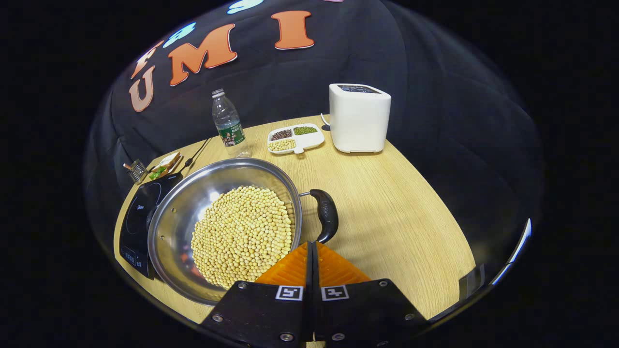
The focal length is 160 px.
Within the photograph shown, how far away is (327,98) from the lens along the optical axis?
604 mm

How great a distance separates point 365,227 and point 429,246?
11.5 centimetres

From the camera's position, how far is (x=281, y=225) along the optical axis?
0.690 feet

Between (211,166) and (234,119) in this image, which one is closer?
(211,166)

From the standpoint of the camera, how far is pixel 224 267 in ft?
0.536

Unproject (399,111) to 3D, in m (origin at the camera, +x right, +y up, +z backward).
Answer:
(0.457, 0.384, -0.624)

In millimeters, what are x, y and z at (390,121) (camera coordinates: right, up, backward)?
(410, 330, -668)

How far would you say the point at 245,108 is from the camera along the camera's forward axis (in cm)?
57.4

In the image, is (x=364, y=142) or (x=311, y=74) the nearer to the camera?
(x=364, y=142)

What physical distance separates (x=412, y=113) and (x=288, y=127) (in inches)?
24.61

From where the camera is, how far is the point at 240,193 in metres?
0.268

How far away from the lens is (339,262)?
9.9 cm

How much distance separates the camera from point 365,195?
0.255 m

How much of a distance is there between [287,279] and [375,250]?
0.479ft

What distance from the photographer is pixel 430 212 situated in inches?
7.95

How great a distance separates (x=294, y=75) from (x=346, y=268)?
0.697 m

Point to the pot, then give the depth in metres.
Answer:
[193, 202], 0.242 metres

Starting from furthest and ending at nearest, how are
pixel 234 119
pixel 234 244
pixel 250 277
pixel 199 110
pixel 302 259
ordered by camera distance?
pixel 199 110 → pixel 234 119 → pixel 234 244 → pixel 250 277 → pixel 302 259
